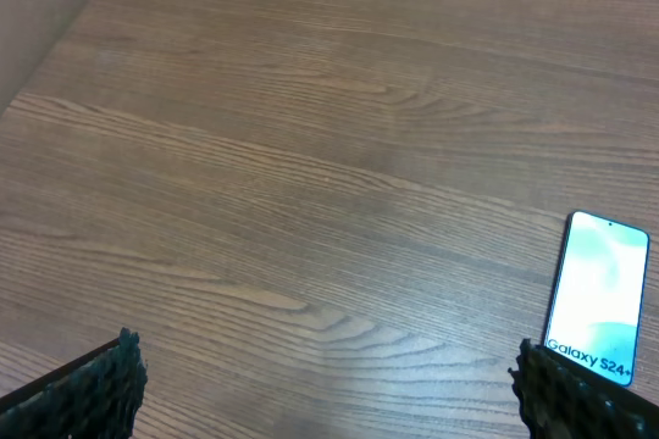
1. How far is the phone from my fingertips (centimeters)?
38.4 cm.
